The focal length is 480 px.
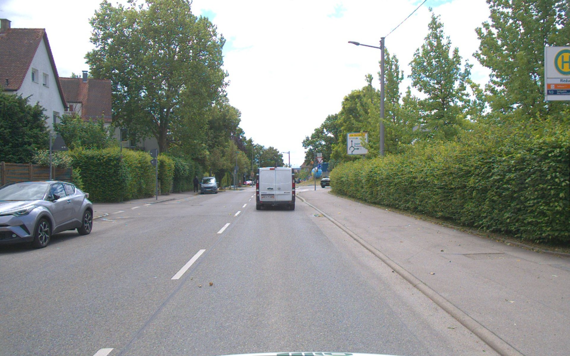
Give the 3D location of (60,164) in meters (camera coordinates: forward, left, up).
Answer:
(21.23, 10.17, 0.46)

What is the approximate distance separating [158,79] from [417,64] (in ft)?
135

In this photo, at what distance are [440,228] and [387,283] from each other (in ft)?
20.8

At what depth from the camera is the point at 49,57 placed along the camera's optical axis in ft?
118

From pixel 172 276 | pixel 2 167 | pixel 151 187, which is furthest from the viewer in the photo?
pixel 151 187

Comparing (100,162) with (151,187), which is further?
(151,187)

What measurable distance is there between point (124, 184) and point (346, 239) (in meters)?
21.1

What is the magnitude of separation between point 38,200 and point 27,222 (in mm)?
615

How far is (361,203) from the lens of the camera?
24.0 metres

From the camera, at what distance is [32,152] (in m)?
20.1

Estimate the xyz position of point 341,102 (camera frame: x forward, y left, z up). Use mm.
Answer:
(42205, -4584, 6103)

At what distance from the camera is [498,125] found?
12419 millimetres

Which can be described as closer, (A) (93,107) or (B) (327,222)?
(B) (327,222)

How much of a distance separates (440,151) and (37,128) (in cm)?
1671

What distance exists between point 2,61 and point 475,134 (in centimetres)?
3252

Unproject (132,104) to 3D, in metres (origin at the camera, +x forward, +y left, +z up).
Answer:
(58.85, 19.30, 8.26)

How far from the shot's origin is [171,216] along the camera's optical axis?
19.1 metres

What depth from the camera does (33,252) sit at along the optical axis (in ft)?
33.6

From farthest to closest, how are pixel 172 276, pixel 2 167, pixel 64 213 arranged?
pixel 2 167, pixel 64 213, pixel 172 276

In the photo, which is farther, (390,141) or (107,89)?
(107,89)

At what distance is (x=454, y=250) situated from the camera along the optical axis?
30.5ft

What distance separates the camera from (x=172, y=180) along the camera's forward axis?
44.6 meters

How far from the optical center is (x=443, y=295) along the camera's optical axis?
6037 mm
